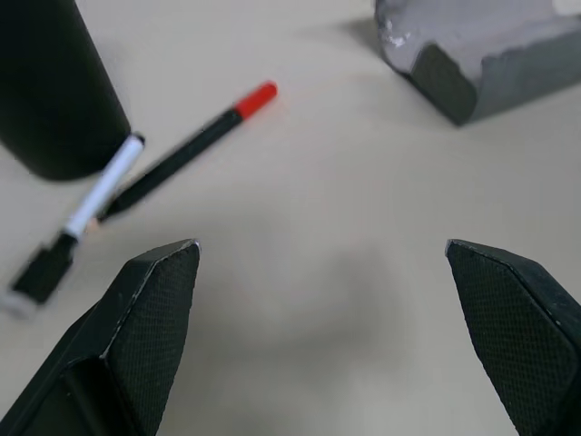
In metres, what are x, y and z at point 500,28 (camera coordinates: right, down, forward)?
(0.151, -0.139, 0.256)

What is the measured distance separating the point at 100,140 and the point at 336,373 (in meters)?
0.169

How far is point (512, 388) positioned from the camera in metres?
0.071

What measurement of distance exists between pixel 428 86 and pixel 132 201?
0.188m

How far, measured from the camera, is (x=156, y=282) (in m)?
0.073

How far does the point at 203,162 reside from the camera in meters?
0.198

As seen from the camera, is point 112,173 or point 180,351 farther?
point 112,173

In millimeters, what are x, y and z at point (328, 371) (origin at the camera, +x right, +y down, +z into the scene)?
(11, 48, 113)

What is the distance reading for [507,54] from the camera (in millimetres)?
189

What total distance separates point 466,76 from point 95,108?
198 millimetres

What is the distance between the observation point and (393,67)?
24.2 cm

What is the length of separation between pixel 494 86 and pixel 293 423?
0.653 feet

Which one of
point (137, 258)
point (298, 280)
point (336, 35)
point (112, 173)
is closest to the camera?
point (137, 258)

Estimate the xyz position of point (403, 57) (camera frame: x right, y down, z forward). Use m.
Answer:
(0.077, -0.111, 0.244)

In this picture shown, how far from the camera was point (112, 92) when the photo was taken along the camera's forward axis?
0.191 metres

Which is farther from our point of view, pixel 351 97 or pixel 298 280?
pixel 351 97

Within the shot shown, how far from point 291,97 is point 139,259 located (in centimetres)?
17.7

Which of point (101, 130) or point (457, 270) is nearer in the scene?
point (457, 270)

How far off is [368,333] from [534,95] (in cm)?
19.3

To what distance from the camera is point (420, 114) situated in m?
0.213

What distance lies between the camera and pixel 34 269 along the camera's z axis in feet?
0.516

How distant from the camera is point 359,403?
103 mm

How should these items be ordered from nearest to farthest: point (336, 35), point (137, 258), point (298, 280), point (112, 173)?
1. point (137, 258)
2. point (298, 280)
3. point (112, 173)
4. point (336, 35)
